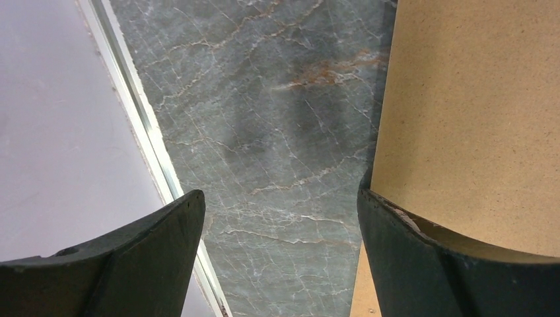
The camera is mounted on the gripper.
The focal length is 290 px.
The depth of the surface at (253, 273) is 22 centimeters.
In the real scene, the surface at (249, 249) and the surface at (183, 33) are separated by 15 centimeters, point to point.
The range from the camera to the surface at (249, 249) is 21 centimeters.
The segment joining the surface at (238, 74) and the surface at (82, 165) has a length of 16 centimeters.
